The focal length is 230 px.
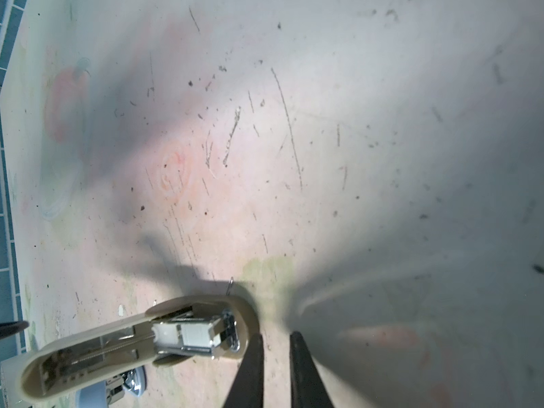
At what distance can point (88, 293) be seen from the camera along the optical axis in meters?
0.252

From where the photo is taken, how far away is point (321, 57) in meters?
0.089

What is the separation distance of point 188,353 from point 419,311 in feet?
0.340

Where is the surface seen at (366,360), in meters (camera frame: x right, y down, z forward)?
(0.035, 0.054, 0.082)

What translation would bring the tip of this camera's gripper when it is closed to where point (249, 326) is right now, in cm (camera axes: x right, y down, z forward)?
(-1.0, 0.1, 1.6)

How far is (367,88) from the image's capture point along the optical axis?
0.080 meters

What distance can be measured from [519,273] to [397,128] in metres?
0.049

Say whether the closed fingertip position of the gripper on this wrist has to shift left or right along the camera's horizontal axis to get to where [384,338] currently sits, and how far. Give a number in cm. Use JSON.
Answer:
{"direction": "right", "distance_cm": 4.0}

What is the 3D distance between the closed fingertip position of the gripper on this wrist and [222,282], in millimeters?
45

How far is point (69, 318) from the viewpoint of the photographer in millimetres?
301

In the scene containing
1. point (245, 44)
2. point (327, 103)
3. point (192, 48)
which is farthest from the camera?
point (192, 48)

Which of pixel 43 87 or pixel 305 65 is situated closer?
pixel 305 65

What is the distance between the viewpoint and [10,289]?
552 mm

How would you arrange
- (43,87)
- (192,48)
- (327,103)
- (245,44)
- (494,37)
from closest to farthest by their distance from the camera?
1. (494,37)
2. (327,103)
3. (245,44)
4. (192,48)
5. (43,87)

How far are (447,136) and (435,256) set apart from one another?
3.4cm

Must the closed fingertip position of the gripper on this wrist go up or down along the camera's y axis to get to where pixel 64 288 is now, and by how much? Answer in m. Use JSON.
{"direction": "down", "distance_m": 0.053}

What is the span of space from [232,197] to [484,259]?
0.098 m

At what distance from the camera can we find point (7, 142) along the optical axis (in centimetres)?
50.3

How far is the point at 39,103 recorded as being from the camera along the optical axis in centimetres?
33.1

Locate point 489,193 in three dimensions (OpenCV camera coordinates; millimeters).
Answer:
(59, -3, 62)

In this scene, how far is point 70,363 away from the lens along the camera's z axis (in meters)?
0.106

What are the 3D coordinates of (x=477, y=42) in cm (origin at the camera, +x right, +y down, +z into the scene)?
(5.5, -4.1, 6.4)

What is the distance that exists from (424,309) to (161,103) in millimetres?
173

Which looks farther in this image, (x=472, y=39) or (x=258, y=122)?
(x=258, y=122)

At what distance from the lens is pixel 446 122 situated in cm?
6.8

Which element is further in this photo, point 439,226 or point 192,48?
point 192,48

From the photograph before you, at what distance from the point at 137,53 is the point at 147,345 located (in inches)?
7.14
